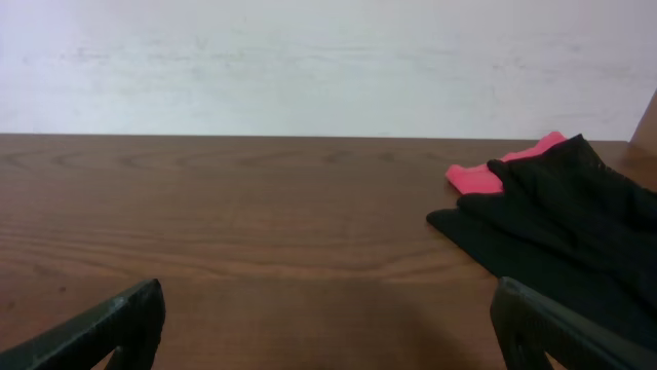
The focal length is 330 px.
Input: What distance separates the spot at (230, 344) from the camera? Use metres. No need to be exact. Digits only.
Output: 0.26
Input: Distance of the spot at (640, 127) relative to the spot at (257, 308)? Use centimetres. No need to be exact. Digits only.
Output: 70
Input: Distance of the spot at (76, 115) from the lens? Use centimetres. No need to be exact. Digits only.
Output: 59
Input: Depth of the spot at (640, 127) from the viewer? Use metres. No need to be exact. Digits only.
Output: 0.57
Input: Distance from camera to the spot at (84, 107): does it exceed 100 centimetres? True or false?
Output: False
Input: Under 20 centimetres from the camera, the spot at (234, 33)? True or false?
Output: False
